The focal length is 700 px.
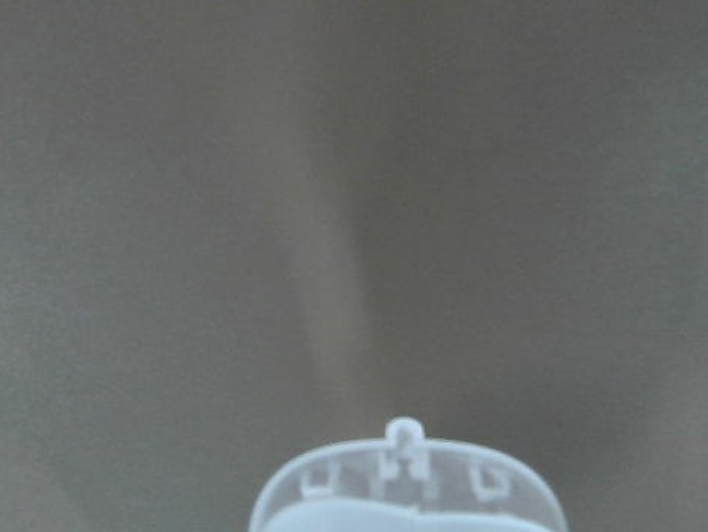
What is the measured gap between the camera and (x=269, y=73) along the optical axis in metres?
0.131

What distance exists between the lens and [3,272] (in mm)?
149

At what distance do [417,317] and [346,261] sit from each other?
0.89 inches

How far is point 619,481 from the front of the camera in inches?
7.65

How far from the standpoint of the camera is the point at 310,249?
152mm

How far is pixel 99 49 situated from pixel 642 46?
101 mm

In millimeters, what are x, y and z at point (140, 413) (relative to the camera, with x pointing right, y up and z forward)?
(-52, -36, 172)

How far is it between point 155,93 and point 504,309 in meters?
0.089

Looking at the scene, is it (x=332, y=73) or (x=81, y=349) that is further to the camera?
(x=81, y=349)

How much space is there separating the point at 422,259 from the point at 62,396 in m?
0.092

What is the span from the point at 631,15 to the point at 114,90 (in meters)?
0.097

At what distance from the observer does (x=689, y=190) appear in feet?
0.492

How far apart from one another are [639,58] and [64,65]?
0.107m

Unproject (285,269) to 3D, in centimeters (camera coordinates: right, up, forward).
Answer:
(-1.5, -0.1, 15.4)

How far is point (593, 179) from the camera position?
0.147 metres

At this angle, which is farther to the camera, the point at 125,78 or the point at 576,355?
the point at 576,355

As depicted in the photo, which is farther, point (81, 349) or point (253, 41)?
point (81, 349)

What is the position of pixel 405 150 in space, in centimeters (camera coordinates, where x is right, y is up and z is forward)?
(1.0, 2.3, 14.1)

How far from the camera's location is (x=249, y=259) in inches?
5.98

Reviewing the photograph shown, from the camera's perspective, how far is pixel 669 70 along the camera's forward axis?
0.136m

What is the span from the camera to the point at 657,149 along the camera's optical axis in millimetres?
144
